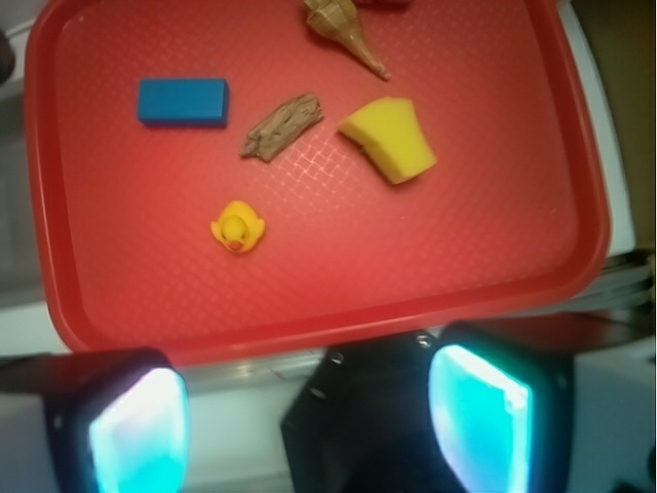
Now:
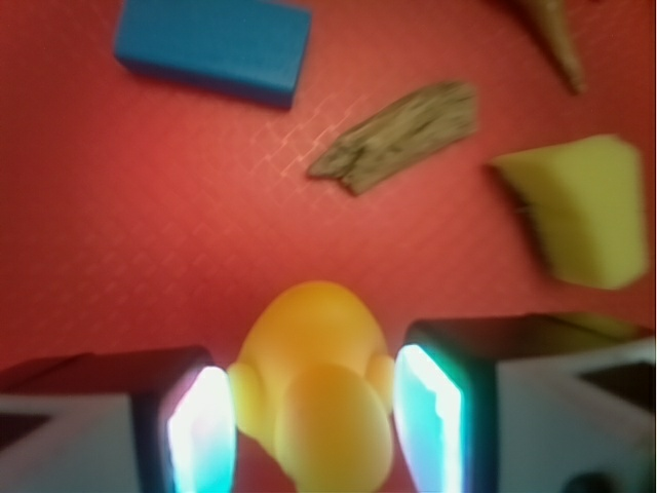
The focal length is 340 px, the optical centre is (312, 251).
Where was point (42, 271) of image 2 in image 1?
[114, 233]
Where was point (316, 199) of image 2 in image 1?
[248, 169]
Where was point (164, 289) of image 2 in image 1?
[178, 230]
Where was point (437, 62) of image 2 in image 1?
[298, 85]
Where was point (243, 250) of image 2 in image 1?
[215, 202]
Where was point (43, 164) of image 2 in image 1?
[108, 178]
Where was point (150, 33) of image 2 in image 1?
[152, 105]
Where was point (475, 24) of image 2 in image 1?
[316, 60]
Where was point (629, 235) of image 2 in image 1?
[410, 144]
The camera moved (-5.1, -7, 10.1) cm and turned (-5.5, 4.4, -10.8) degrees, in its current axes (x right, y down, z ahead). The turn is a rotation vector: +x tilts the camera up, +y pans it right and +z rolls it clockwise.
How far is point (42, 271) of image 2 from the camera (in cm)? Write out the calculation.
In image 1: (114, 233)
Lens distortion: too large to triangulate
Depth ~ 12.0 cm
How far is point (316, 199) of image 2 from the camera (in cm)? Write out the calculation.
In image 1: (248, 169)
Lens distortion: small
Corrected for the turn = (248, 169) rotated by (5.5, -4.4, 10.8) degrees = (239, 118)
Shift in y = 118 - 199 = -81 px
Pixels from centre = 118 - 251 = -133 px
Depth = (focal length * move down - pixels from centre * move ahead) / shift = (340 * (-7) - (-133) * 10.1) / (-81) = (-2380 - (-1343.3)) / (-81) = -1036.7 / (-81) = 12.8 cm
